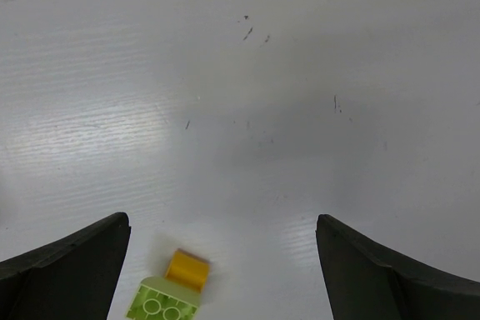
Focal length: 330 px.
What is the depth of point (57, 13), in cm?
22.7
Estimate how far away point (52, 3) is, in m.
0.226
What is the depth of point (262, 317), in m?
0.294
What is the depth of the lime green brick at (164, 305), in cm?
24.9
